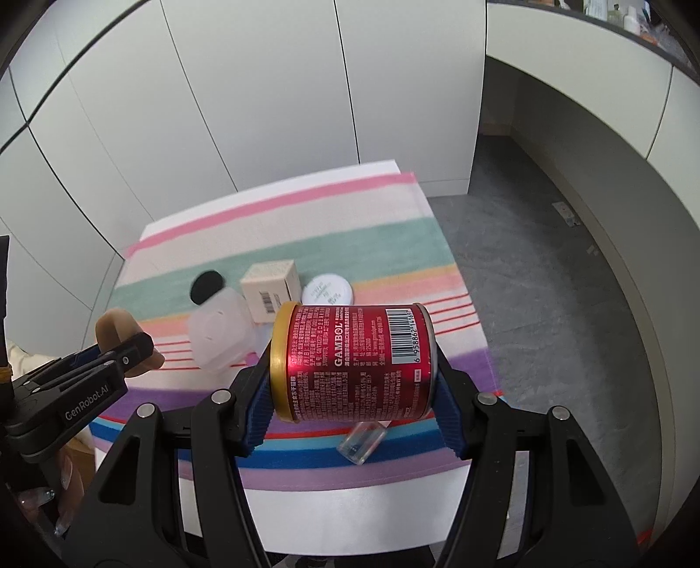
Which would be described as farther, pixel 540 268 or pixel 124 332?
pixel 540 268

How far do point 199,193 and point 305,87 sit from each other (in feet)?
1.894

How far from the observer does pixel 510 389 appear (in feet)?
1.963

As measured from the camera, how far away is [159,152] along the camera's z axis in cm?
71.5

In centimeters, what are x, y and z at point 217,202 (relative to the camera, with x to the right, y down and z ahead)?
(-25.3, -14.0, 45.4)

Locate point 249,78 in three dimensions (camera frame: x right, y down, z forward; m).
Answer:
(-0.295, -0.576, 0.588)

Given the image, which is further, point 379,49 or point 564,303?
point 564,303

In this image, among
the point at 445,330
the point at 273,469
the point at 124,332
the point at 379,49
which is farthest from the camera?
the point at 379,49

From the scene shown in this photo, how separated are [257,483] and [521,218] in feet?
3.800

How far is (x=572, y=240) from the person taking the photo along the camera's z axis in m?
0.832

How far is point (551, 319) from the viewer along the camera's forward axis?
682mm

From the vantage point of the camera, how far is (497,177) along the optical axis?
108.2cm

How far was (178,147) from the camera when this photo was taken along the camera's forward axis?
0.724m

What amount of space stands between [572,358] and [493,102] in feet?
4.547

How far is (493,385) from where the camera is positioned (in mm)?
226

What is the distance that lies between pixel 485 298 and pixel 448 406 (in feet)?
2.590

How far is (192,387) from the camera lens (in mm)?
260

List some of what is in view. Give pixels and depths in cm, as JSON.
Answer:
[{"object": "red GAMBOL can", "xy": [350, 363], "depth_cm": 8.9}]
